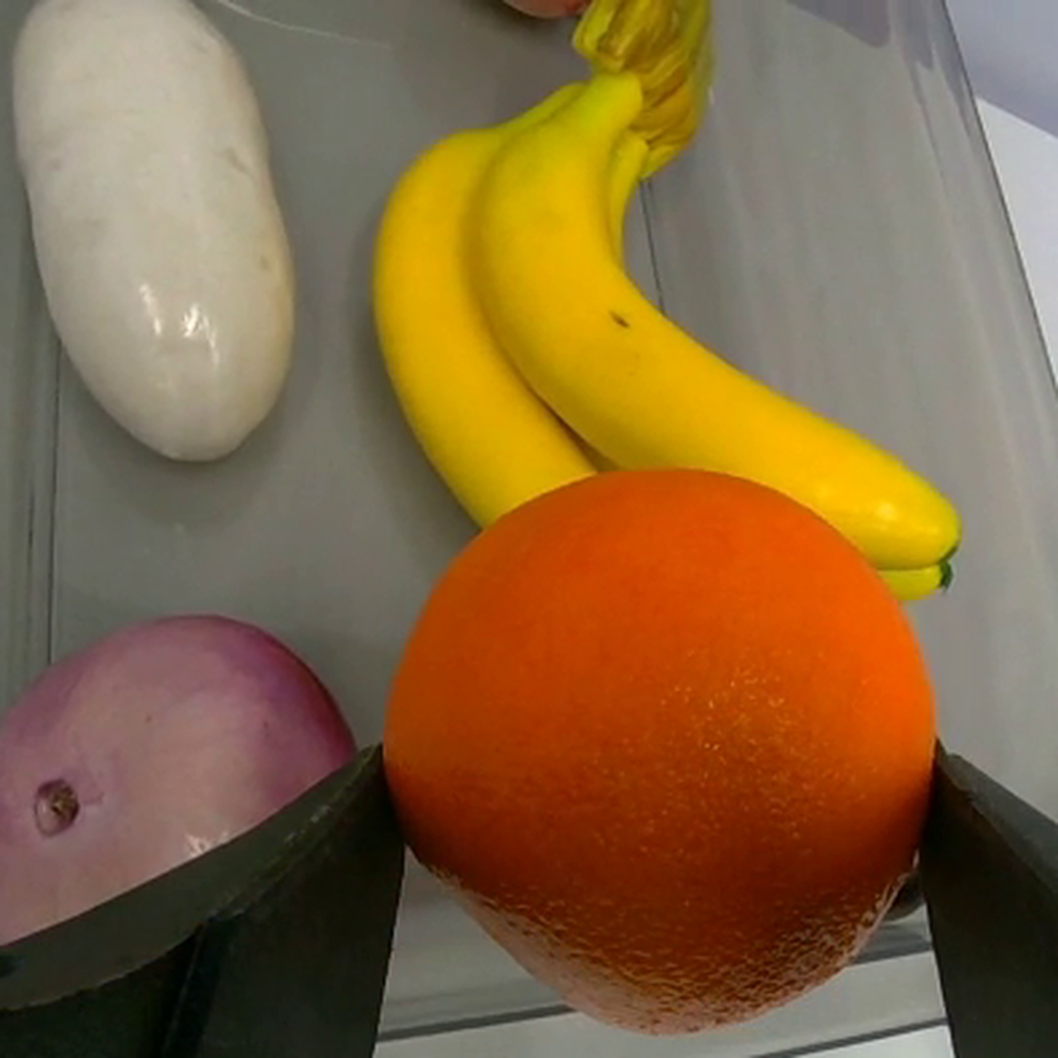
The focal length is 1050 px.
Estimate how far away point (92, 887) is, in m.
0.177
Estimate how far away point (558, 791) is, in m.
0.117
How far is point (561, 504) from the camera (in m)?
0.130
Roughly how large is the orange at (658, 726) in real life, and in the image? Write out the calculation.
Real size: about 7.0 cm
Edges: (473, 541), (867, 935)
Size in the image = sqrt((867 - 473)^2 + (935 - 541)^2) = 557 px
